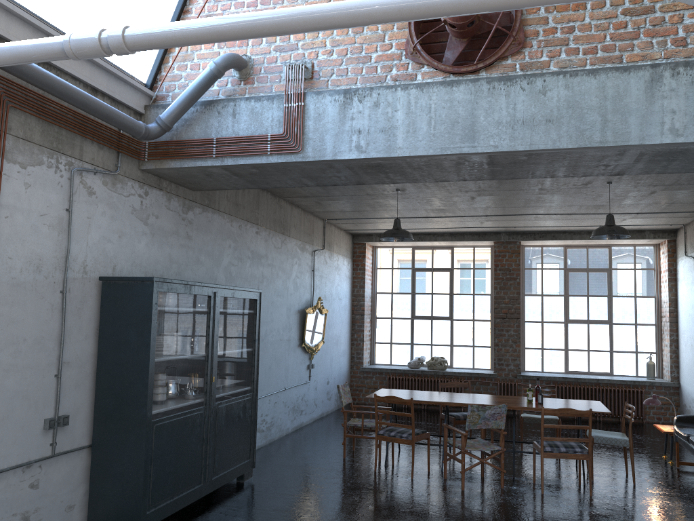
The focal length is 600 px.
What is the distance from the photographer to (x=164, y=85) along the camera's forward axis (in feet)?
20.5

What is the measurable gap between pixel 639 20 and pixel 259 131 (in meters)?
3.46

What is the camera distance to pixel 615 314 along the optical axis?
13.2 metres

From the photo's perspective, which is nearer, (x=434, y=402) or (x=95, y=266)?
(x=95, y=266)

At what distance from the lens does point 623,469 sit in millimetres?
8210

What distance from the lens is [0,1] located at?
14.4 feet

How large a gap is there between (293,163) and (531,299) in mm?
9428

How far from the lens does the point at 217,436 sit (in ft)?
21.3

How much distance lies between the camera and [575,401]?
824 cm

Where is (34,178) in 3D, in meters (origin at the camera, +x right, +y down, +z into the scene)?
(-2.49, -0.66, 4.79)

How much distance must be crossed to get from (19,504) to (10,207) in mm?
2285

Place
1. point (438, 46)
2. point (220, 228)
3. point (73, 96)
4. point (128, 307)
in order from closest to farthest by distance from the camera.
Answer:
point (73, 96)
point (128, 307)
point (438, 46)
point (220, 228)

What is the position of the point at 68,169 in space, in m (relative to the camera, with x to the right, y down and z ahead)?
(-2.39, -0.78, 5.15)

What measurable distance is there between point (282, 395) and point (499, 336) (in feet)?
17.8

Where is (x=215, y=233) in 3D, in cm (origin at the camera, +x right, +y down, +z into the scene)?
(-168, -35, 768)

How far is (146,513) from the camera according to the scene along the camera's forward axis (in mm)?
5238

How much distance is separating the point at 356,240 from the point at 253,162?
8353 mm

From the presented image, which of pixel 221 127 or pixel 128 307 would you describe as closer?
pixel 128 307

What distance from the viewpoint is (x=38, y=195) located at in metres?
4.83

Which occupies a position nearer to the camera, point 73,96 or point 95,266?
point 73,96

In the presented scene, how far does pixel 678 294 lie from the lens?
12.0 m

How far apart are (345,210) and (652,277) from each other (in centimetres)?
709

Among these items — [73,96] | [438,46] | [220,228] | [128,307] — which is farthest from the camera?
[220,228]
